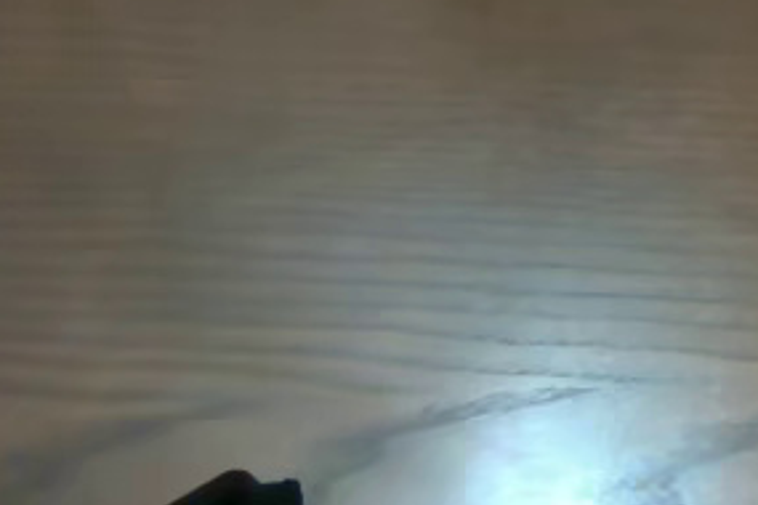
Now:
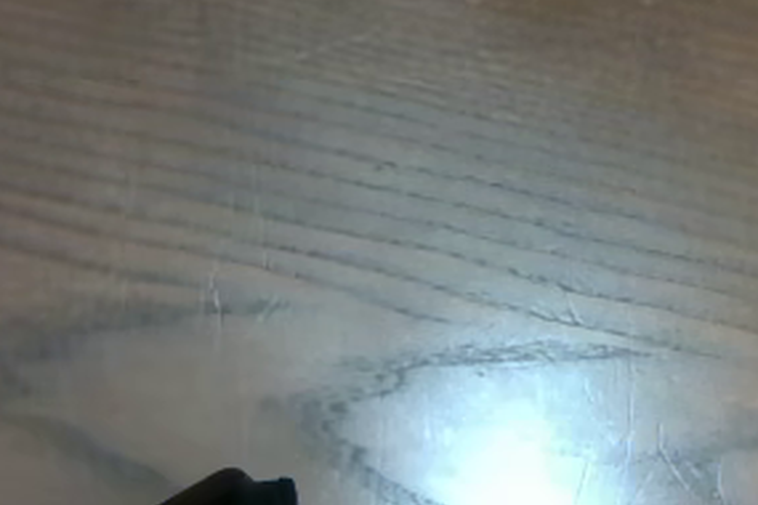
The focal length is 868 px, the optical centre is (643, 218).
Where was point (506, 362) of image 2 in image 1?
[467, 419]
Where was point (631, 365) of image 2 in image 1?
[581, 402]
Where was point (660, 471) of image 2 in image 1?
[629, 498]
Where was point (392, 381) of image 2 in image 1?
[366, 454]
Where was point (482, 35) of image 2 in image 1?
[389, 129]
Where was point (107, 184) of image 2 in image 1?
[79, 319]
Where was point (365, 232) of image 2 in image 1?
[316, 322]
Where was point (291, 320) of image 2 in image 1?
[263, 413]
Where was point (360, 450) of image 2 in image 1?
out of view
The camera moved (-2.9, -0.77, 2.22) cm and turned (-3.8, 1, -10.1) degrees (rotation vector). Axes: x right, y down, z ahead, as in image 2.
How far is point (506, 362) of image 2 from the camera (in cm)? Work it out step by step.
Match in image 1: (467, 419)
Lens distortion: small
Corrected for the turn = (467, 419) rotated by (3.8, -1, 10.1) degrees = (426, 325)
Disparity in x = 426 - 506 = -80 px
Pixels from centre = 426 - 643 = -217 px
Depth = (focal length · move right - pixels from centre · move ahead) / disparity = (868 · (-2.9) - (-217) · 2.22) / (-80) = (-2517.2 - (-481.74)) / (-80) = -2035.46 / (-80) = 25.4 cm
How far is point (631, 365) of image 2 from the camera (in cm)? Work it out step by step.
Match in image 1: (581, 402)
Lens distortion: small
Corrected for the turn = (581, 402) rotated by (3.8, -1, 10.1) degrees = (541, 328)
Disparity in x = 541 - 631 = -90 px
Pixels from centre = 541 - 643 = -102 px
Depth = (focal length · move right - pixels from centre · move ahead) / disparity = (868 · (-2.9) - (-102) · 2.22) / (-90) = (-2517.2 - (-226.44)) / (-90) = -2290.76 / (-90) = 25.5 cm
